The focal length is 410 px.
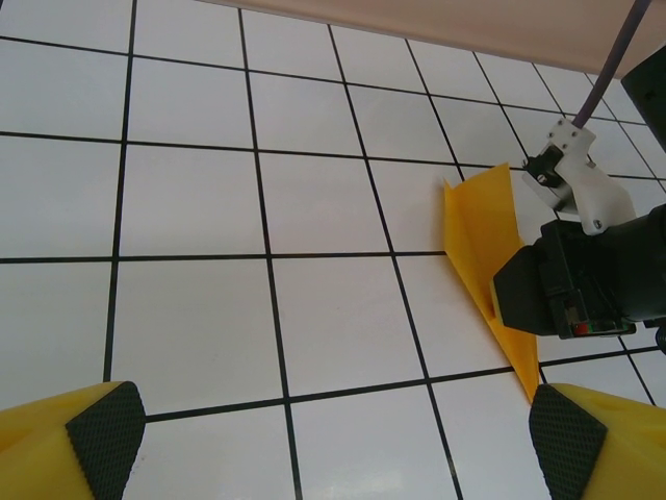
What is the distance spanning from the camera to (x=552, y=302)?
246 mm

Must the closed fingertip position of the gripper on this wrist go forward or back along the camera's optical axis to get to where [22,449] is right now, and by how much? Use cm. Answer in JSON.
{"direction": "back", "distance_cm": 3.1}

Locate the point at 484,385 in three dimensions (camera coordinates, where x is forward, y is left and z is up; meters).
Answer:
(0.294, -0.110, -0.096)

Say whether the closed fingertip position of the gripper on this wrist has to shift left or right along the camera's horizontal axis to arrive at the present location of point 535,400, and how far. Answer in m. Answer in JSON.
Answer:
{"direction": "right", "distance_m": 0.045}

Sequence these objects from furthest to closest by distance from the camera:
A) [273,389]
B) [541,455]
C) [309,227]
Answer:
[309,227] > [273,389] > [541,455]

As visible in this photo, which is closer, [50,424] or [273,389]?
[50,424]

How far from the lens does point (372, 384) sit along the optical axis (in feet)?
0.888

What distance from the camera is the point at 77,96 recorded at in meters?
0.316

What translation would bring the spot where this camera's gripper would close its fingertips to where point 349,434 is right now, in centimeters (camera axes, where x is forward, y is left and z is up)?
(15.7, -1.0, -7.7)

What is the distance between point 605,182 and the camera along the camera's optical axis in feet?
0.831

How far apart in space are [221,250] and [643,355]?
367 millimetres

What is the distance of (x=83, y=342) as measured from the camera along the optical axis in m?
0.233

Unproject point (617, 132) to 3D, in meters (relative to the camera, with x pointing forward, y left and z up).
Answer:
(0.540, -0.380, 0.158)

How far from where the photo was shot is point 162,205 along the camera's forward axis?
291 mm

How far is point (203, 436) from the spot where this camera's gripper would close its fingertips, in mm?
166

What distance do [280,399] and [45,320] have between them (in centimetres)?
14.3

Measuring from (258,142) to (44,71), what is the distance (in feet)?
0.567

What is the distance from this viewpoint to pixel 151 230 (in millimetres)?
279

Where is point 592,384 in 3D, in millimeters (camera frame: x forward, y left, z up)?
(323, -207, -105)

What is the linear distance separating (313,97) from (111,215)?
0.216 m

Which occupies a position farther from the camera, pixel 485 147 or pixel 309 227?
pixel 485 147

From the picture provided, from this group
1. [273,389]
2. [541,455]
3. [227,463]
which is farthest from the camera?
[273,389]

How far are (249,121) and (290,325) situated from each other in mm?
187

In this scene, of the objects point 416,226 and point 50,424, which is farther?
point 416,226

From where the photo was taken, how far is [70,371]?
224 millimetres

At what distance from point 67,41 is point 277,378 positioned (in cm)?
32.8

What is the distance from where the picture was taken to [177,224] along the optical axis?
287 millimetres
